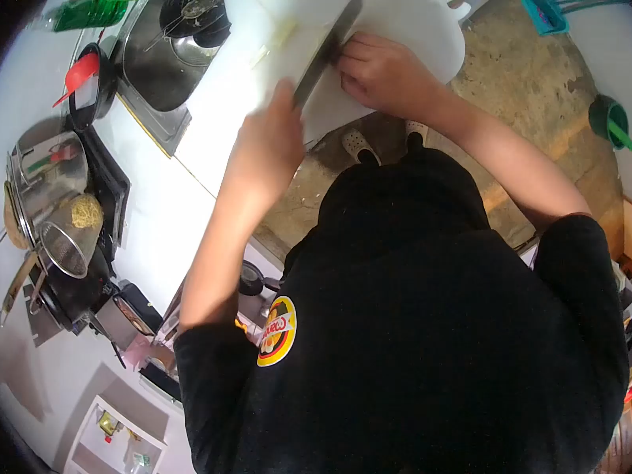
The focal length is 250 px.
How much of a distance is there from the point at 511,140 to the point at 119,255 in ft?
3.075

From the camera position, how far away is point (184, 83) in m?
0.465

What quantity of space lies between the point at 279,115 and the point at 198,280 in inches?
7.39

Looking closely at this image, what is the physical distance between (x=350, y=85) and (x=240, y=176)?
151 mm

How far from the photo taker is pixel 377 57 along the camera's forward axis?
0.171 meters

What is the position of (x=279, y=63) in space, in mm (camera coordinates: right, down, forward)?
(-49, -211, 241)

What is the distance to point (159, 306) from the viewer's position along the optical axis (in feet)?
2.177

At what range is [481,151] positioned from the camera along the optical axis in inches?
7.41

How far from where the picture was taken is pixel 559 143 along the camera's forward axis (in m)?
0.683

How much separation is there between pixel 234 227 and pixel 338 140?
1004mm

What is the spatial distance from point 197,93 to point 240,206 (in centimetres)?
22.2

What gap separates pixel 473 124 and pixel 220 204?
10.16 inches

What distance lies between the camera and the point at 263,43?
9.00 inches

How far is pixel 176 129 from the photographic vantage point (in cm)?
33.4

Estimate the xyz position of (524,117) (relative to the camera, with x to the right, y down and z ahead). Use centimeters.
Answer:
(102.6, -61.1, 76.8)

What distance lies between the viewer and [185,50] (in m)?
0.370

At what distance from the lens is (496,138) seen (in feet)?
0.578

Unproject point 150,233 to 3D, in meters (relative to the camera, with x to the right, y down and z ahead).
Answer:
(-0.399, -0.010, 0.490)
